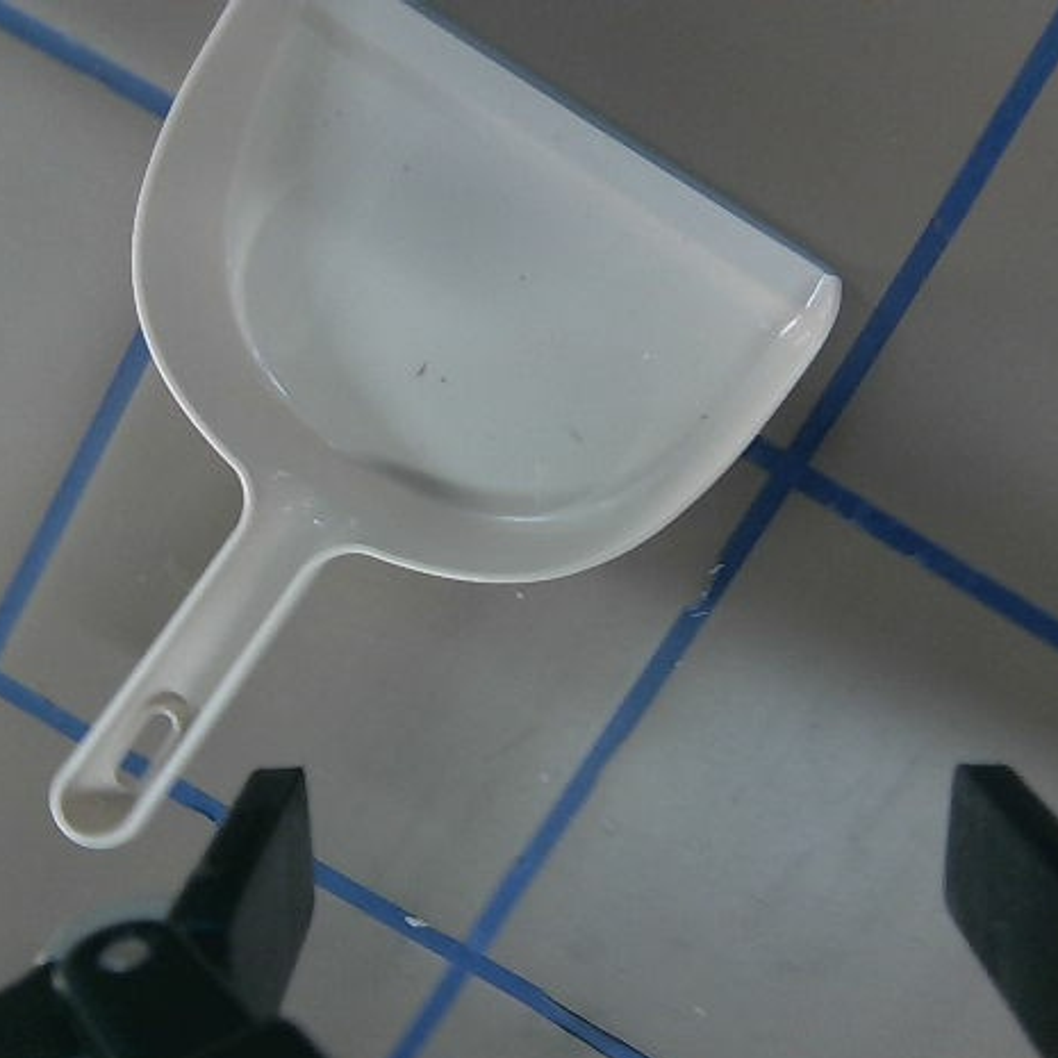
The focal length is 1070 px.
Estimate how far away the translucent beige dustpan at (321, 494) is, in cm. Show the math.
Physical span ≈ 33.2 cm
Endpoints: (100, 844), (568, 106)
Apparent span = √((568 − 100)² + (844 − 106)²) = 874 px
Distance = focal length × physical span / apparent span = 1070 × 33.2 / 874 = 40.6 cm
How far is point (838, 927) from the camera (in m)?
0.42
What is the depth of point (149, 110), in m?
0.39
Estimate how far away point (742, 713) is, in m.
0.41
